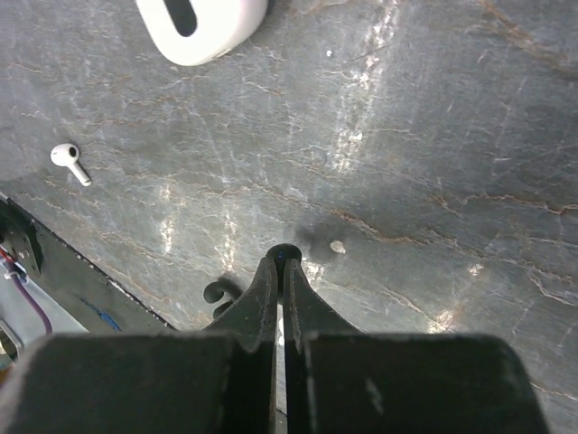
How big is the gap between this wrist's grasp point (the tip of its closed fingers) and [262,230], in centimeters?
3.3

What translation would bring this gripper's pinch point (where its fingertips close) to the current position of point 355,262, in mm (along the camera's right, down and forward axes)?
(32, -1, 5)

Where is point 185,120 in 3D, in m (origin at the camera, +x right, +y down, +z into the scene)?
(-0.051, -0.048, 0.175)

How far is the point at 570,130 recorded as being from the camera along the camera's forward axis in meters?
0.096

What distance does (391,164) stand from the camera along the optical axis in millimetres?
127

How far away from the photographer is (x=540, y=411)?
0.030 metres

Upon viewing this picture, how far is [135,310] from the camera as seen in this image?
30.2 centimetres

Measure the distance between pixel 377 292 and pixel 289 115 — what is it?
84 millimetres

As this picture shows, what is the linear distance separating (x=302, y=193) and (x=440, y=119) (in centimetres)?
6.3

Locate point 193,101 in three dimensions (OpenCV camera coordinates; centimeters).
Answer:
(-4.4, -5.5, 16.7)

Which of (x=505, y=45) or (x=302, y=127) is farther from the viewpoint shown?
(x=302, y=127)

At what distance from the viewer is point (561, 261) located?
11.0cm

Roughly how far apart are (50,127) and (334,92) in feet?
0.748

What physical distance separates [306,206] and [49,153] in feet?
0.754

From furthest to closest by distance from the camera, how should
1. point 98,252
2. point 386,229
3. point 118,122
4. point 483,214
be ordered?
1. point 98,252
2. point 118,122
3. point 386,229
4. point 483,214

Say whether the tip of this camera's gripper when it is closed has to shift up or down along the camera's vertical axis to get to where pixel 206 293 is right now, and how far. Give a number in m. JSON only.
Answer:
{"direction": "down", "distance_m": 0.025}

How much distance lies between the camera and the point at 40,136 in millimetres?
269

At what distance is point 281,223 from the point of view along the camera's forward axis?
6.63 inches

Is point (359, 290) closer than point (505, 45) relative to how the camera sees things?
No

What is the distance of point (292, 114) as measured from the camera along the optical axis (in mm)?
141

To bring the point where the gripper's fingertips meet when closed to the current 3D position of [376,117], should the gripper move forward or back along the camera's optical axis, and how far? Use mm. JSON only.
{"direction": "back", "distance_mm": 26}

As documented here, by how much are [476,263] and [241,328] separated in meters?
0.090

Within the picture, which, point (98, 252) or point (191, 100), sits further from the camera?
point (98, 252)

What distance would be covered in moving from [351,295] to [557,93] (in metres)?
0.107

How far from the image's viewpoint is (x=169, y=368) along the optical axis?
0.032 meters

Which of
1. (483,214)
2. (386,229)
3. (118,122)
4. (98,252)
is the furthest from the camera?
(98,252)

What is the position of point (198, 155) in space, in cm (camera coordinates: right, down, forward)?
(-4.6, -3.2, 18.0)
